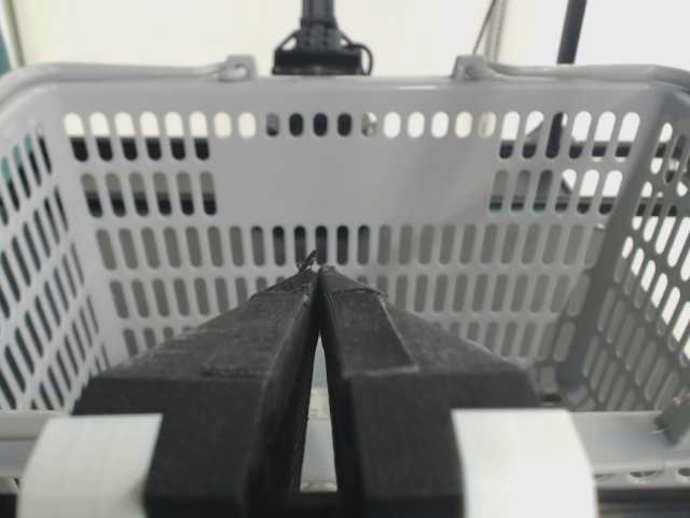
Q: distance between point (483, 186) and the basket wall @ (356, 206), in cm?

8.7 centimeters

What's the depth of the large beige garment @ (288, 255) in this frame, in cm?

No large beige garment in view, so I can't say.

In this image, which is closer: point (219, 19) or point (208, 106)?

point (208, 106)

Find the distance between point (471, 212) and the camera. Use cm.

48.0 centimeters

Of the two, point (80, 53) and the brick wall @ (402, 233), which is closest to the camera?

I can't spot any brick wall.

